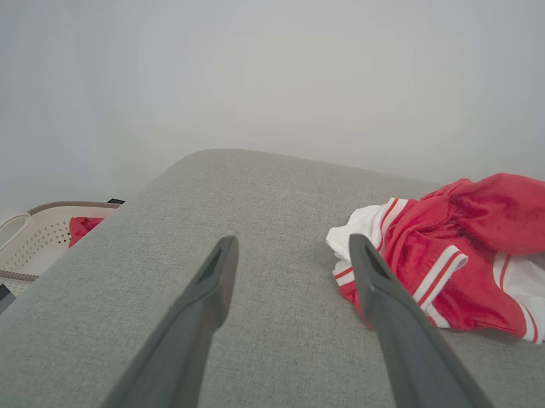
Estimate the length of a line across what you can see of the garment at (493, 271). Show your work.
Physical size ≈ 13.6 cm
Edges: (493, 327), (494, 175)
Apparent size = √((494 - 493)² + (327 - 175)²) = 152 px
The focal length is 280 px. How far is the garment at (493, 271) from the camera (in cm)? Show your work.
Distance = focal length · physical size / apparent size = 280 · 13.6 / 152 = 25.1 cm
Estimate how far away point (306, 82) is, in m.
0.623
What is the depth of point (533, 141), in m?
0.622
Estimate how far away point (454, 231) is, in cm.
27.9
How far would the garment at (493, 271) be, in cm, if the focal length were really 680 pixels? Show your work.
Distance = focal length · physical size / apparent size = 680 · 13.6 / 152 = 60.8 cm
